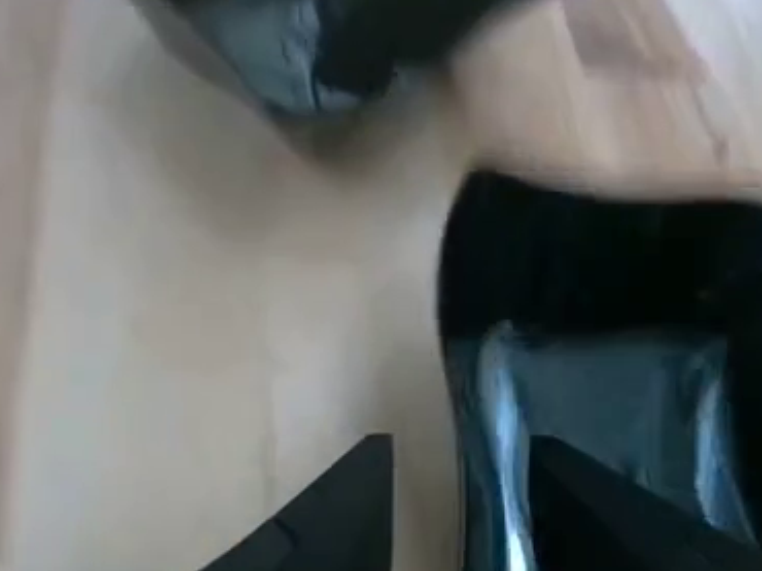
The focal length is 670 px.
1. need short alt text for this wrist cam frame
Blurry view of dark, shiny objects on pale wood
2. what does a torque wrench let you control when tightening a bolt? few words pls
How much torque is applied
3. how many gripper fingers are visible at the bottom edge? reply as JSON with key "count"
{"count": 2}
4. To point the jaws dead-on at the spot located at x=707, y=365, how much should they move horizontally and vertically in the gripper's own frame?
5.3 centimetres to the right, 0.5 centimetres up
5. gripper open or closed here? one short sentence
The gripper is open.
